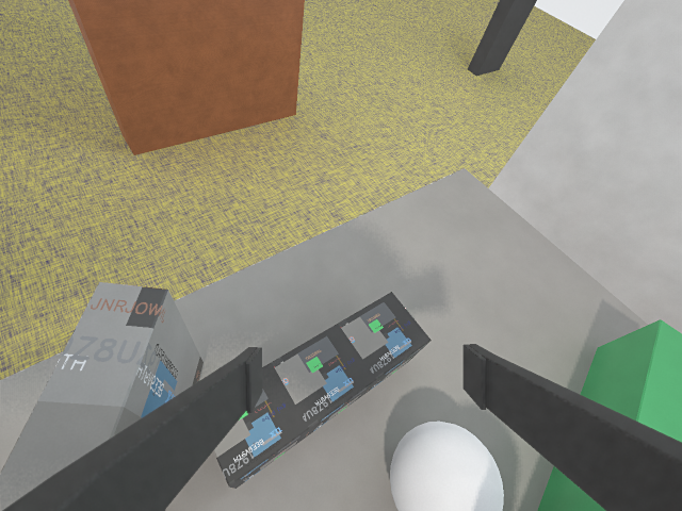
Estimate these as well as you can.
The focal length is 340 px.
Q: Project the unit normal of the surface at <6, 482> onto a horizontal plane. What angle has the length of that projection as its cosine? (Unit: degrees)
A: About 90°
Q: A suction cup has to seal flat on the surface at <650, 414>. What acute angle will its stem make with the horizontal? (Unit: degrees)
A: About 90°
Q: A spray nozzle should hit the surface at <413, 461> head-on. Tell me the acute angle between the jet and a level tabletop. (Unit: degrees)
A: About 35°
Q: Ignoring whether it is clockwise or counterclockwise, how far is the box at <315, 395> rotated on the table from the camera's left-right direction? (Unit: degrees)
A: About 35°
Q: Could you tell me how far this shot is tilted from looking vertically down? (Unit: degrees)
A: About 37°
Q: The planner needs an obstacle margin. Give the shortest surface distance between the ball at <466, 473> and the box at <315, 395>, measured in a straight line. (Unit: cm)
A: About 4 cm
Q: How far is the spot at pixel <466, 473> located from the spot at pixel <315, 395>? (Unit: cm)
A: About 9 cm
